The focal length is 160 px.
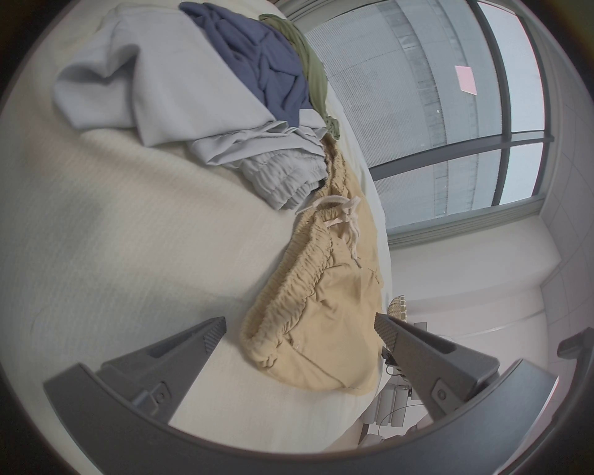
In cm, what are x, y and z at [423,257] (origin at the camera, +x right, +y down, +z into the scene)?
(165.3, 24.8, 176.1)

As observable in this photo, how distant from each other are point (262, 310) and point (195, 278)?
4.6 cm

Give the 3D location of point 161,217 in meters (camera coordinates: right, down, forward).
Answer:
(-0.063, -0.010, 0.060)

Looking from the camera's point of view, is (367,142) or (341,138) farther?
(367,142)

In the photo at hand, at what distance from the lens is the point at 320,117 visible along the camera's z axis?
0.243m

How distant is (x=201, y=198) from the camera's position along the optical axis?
7.8 centimetres

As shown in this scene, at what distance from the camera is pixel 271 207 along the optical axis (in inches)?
4.92

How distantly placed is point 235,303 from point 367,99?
1625mm

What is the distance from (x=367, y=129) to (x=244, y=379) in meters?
1.695

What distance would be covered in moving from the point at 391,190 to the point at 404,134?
0.590 meters

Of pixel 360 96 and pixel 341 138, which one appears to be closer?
pixel 341 138

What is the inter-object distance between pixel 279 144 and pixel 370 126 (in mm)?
1561

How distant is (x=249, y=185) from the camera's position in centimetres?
10.9

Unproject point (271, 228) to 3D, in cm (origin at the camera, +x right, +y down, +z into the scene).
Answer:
(-2.0, -0.8, 12.2)

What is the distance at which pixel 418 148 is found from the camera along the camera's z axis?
1.182 m

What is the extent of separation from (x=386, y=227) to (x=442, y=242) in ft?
2.694

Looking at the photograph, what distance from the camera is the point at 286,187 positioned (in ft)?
0.370

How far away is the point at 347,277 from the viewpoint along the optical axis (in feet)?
0.523

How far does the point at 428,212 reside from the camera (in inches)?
63.11

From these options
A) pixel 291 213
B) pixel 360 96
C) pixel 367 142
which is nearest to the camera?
pixel 291 213

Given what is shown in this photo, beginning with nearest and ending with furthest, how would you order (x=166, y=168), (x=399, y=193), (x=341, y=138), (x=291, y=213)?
(x=166, y=168)
(x=291, y=213)
(x=341, y=138)
(x=399, y=193)

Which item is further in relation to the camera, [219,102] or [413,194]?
[413,194]

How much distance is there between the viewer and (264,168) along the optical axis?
10.7 centimetres
